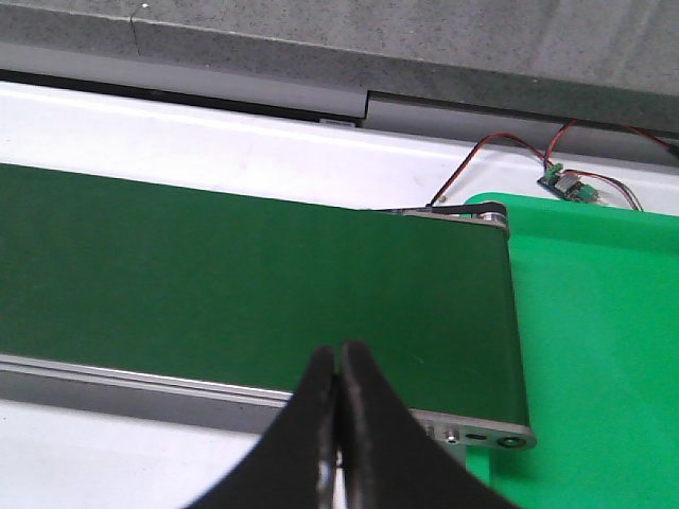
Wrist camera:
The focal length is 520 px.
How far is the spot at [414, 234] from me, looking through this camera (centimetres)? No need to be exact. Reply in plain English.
Along the camera's viewing axis, the spot at [414, 234] is 37 cm out.
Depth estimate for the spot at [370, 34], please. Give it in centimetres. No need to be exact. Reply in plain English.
Seen from the camera, the spot at [370, 34] lies at a depth of 50 cm.
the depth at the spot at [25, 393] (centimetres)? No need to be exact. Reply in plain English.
The spot at [25, 393] appears at a camera distance of 33 cm.
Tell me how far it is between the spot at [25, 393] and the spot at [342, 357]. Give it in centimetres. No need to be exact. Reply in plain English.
Measured point to point, the spot at [25, 393] and the spot at [342, 357] are 31 cm apart.
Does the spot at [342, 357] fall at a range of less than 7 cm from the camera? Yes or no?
No
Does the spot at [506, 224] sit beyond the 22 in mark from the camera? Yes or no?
No
